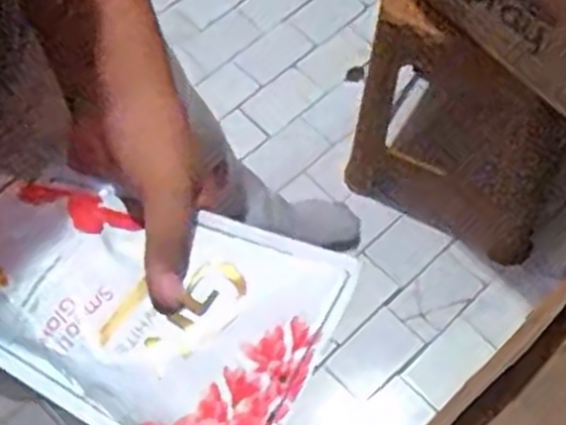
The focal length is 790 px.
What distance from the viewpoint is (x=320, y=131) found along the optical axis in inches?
59.18

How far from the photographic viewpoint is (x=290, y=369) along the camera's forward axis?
397 millimetres

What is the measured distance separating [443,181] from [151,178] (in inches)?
41.84

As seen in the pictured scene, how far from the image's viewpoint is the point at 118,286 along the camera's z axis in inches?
16.09

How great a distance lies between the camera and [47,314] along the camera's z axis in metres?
0.402

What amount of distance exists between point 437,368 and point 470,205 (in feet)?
1.011

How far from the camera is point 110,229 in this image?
0.431 metres

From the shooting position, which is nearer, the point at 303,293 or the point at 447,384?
the point at 303,293

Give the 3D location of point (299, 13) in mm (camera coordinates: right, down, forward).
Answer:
(35, -413, 1649)

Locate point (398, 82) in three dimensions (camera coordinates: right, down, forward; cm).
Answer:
(17.8, -19.9, 120.7)

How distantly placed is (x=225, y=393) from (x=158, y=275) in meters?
0.068

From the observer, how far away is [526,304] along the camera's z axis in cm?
135.5

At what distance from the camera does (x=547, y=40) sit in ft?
2.951

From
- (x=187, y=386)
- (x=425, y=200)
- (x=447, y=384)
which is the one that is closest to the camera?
(x=187, y=386)

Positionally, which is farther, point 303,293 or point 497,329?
point 497,329

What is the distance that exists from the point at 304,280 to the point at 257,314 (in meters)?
0.030

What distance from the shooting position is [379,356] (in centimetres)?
132.0

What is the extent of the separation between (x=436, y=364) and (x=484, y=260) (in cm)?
22.0

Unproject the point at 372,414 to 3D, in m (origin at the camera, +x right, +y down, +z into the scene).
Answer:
(0.146, 0.329, 1.279)

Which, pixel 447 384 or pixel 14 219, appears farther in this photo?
pixel 447 384

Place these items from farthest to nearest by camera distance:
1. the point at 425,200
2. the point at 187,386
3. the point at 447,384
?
the point at 425,200, the point at 447,384, the point at 187,386

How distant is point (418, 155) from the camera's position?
56.64 inches

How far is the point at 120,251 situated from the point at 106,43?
0.399ft
